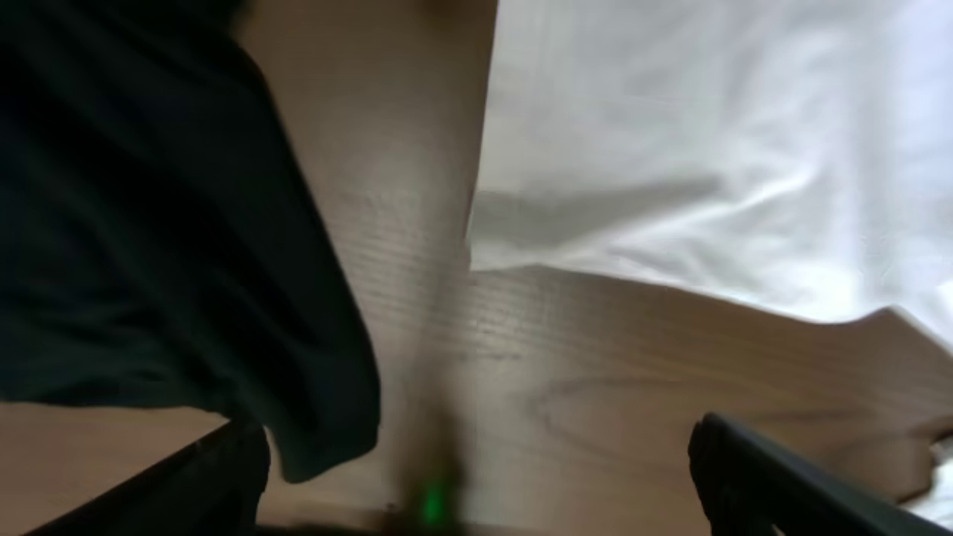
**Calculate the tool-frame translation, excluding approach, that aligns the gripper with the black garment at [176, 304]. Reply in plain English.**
You'd move 5.3 in left and 1.5 in down.

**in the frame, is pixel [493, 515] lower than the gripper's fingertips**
Yes.

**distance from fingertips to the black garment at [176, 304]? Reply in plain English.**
About 7.2 in from the black garment at [176, 304].

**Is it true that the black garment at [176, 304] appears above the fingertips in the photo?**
Yes.

